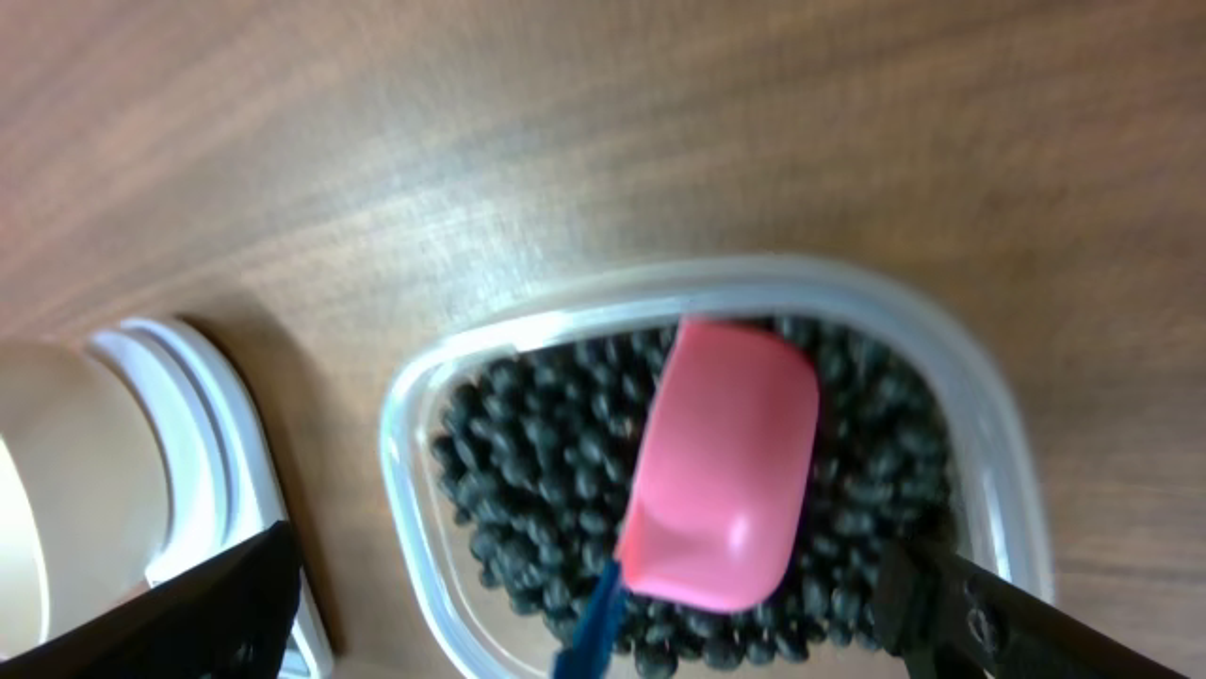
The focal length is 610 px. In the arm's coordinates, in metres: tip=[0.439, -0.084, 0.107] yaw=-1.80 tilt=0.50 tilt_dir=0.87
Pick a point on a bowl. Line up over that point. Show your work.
Bowl: pixel (500, 644)
Spot straight below the gripper: (687, 460)
Offset right in the picture ≈ -0.061 m
Offset up in the picture ≈ -0.078 m
Picture right, in the arm's axes = (cos(yaw), sin(yaw)) = (cos(-1.80), sin(-1.80)) = (-0.227, -0.974)
Picture up, in the arm's axes = (-sin(yaw), cos(yaw)) = (0.974, -0.227)
Move = offset right × picture right + offset up × picture up = -0.061 × (-0.227, -0.974) + (-0.078) × (0.974, -0.227) = (-0.062, 0.077) m
New position = tip + move = (0.439, -0.084) + (-0.062, 0.077) = (0.377, -0.007) m
Length of the move = √((-0.062)² + 0.077²) = 0.099 m
Lined up already (within 0.02 m)? 0.099 ≥ 0.02, so no
